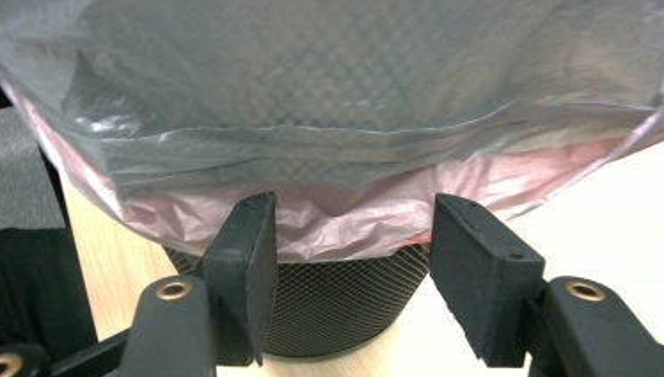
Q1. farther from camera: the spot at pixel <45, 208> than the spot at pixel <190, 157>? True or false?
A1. True.

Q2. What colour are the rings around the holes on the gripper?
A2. Brass or gold

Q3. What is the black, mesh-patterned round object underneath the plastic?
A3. A mesh trash bin

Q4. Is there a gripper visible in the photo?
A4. Yes, its dark jaws are visible near the bottom.

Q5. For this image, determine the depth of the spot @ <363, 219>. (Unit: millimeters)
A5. 100

